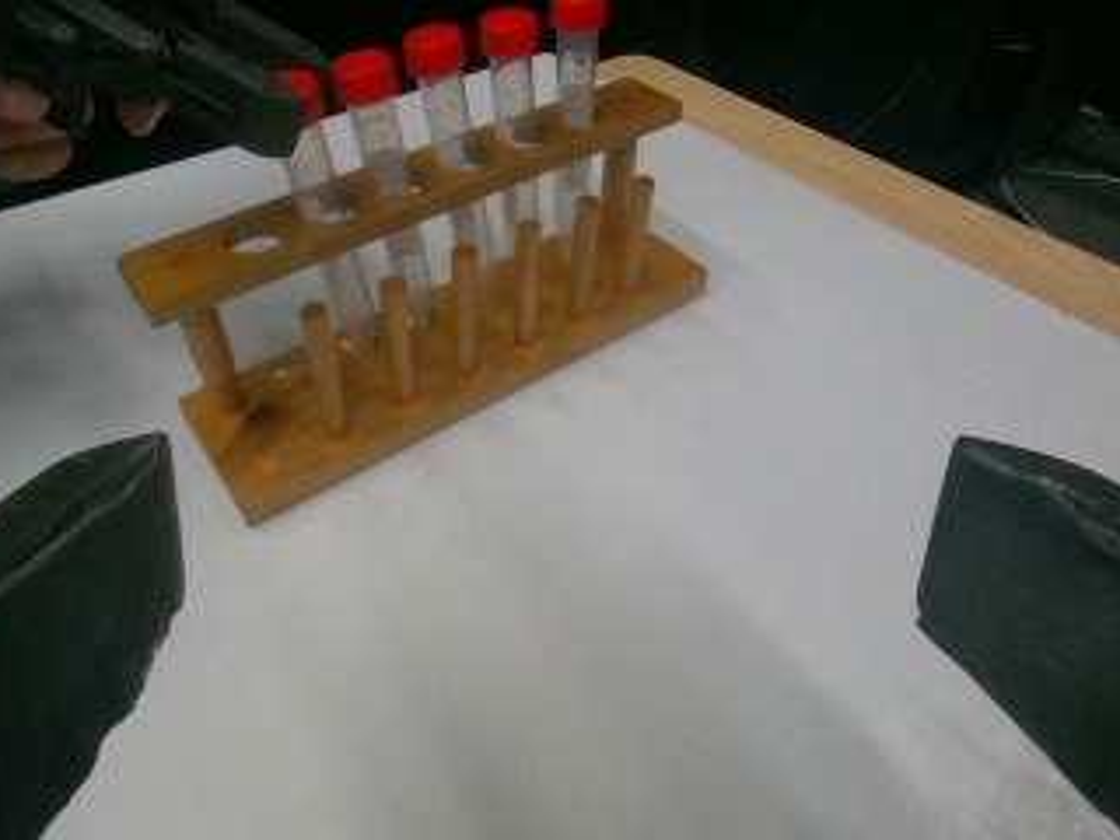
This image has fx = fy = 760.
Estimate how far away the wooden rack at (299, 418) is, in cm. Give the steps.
Actual size ≈ 19.4 cm
Edges: (205, 382), (649, 183)
Size in the image = √((649 − 205)² + (382 − 183)²) = 487 px
Distance = focal length × actual size ÷ size in the image = 760 × 19.4 ÷ 487 = 30.3 cm
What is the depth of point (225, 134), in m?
0.24
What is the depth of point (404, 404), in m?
0.30
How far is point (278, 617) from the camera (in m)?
0.26
